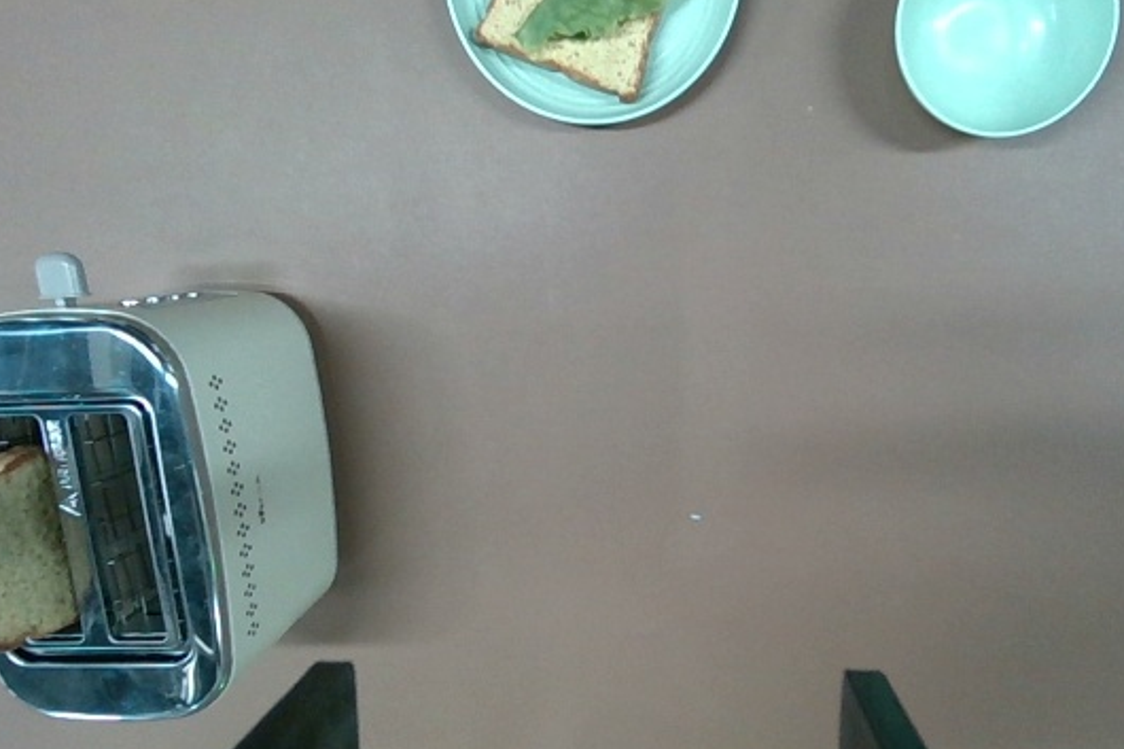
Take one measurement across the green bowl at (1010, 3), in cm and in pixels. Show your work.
True span: about 13.3 cm
Opposite edges: (896, 21), (1116, 21)
Span in pixels = 1116 - 896 = 220 px
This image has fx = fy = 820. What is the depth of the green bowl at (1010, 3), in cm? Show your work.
Depth = focal length * true span / span in pixels = 820 * 13.3 / 220 = 49.6 cm
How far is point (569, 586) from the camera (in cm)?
65.4
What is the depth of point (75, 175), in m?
0.607
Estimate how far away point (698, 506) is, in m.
0.634
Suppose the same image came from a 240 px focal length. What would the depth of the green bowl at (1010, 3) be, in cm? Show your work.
Depth = focal length * true span / span in pixels = 240 * 13.3 / 220 = 14.5 cm
